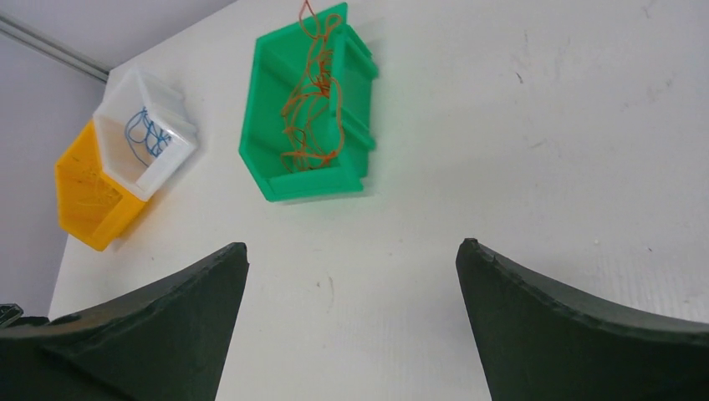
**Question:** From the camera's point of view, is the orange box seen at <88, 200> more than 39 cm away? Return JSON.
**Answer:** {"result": true}

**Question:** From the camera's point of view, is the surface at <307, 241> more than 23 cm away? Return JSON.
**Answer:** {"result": true}

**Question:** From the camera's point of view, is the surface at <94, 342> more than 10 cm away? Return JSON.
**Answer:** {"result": false}

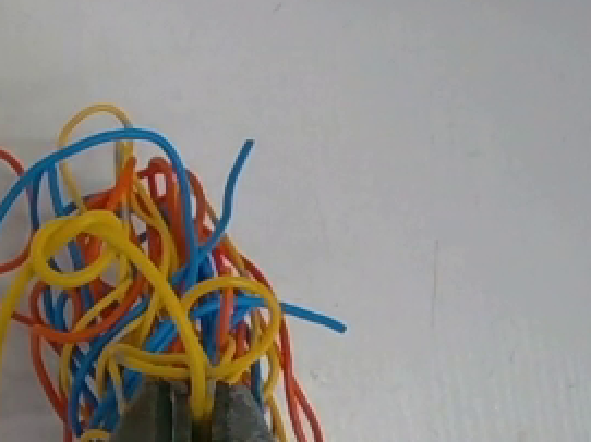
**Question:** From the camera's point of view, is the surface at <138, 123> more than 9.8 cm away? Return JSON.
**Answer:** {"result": true}

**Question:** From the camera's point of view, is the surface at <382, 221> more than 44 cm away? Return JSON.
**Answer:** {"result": false}

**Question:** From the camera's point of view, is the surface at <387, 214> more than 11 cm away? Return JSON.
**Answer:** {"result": true}

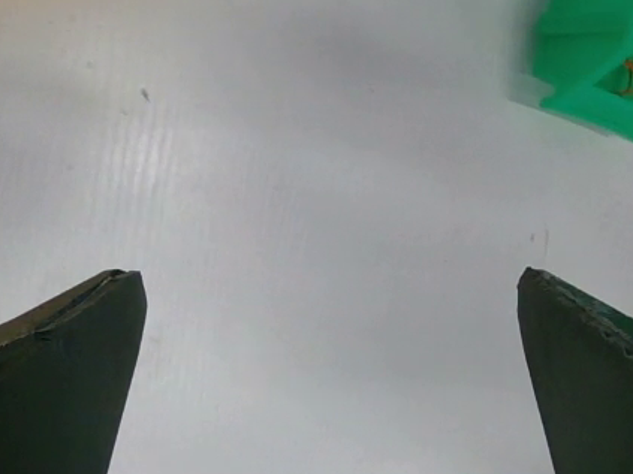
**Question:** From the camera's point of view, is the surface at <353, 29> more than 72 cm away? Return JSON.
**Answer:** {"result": false}

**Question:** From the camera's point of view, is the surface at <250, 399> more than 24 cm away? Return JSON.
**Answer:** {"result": true}

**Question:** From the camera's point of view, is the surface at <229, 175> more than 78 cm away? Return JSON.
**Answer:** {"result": false}

